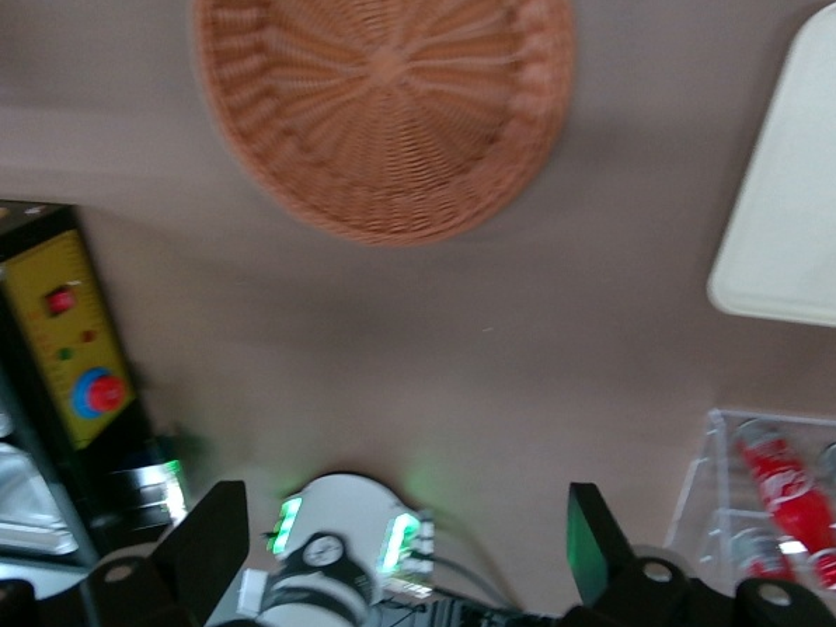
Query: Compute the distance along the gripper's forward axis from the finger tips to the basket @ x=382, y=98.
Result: Approx. 34.1 centimetres.
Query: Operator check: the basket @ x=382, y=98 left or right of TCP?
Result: From what I can see, left.
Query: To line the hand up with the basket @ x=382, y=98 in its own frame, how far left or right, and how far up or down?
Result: It's 4.7 centimetres to the left and 18.6 centimetres up in the gripper's frame.
